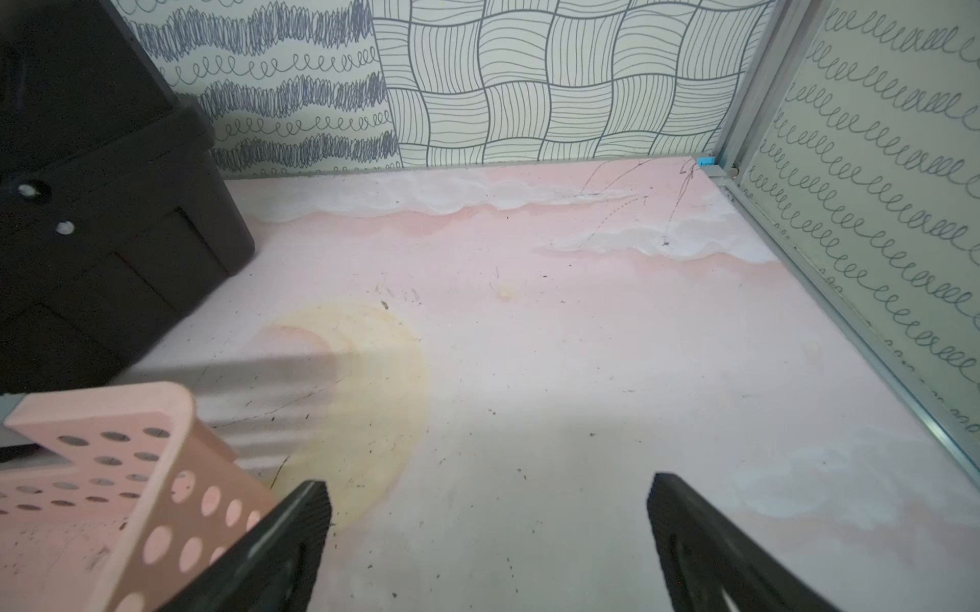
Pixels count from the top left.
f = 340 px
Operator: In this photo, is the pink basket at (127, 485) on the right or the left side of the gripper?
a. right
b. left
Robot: b.
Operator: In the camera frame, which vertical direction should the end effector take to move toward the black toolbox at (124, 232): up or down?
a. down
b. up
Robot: b.
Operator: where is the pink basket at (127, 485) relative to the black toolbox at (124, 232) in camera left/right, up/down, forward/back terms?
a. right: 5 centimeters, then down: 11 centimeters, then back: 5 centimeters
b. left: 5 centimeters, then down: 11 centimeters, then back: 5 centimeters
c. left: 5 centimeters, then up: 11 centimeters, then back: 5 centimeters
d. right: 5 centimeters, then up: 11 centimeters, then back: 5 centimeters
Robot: a.
